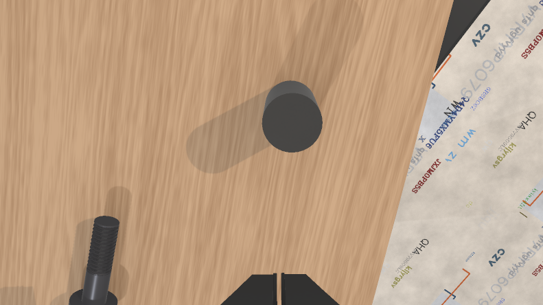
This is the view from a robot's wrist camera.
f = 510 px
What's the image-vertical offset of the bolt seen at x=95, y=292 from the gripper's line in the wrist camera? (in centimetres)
6.7 cm down
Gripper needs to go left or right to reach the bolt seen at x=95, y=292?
left
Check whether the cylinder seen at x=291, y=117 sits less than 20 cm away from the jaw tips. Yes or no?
yes
